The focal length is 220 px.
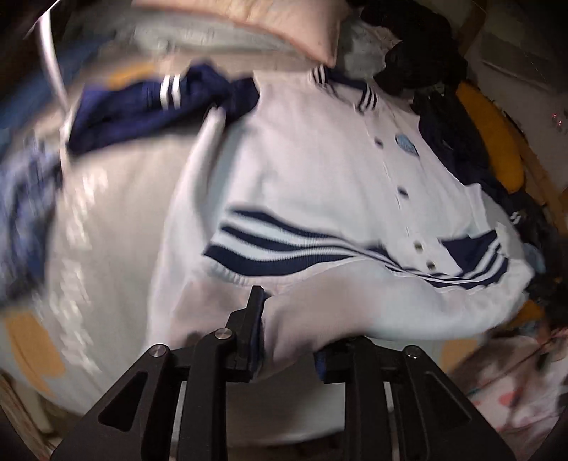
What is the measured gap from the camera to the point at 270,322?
0.089 meters

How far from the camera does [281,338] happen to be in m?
0.083

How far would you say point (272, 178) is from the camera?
9.47 inches

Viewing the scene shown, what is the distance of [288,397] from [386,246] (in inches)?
7.42

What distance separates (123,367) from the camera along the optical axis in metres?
0.120

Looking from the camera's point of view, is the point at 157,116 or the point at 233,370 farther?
the point at 157,116

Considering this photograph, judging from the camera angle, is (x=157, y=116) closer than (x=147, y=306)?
No

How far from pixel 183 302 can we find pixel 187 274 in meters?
0.026

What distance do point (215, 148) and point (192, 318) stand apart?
7.59 inches

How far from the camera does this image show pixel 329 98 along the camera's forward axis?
1.234ft

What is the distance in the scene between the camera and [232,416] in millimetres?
127

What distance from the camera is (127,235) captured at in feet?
0.551

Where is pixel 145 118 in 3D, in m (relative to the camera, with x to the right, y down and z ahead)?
(-0.186, -0.162, 0.221)

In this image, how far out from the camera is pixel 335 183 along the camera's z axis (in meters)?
0.260

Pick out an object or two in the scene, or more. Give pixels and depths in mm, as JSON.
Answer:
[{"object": "varsity jacket", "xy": [320, 170], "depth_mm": 264}, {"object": "grey sheet", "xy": [107, 230], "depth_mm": 162}, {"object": "navy sleeve", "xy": [149, 110], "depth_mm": 235}]

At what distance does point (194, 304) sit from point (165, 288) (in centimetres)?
3.9

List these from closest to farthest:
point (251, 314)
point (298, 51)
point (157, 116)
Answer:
point (251, 314) < point (157, 116) < point (298, 51)

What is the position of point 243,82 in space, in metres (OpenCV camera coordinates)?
(-0.077, -0.304, 0.345)
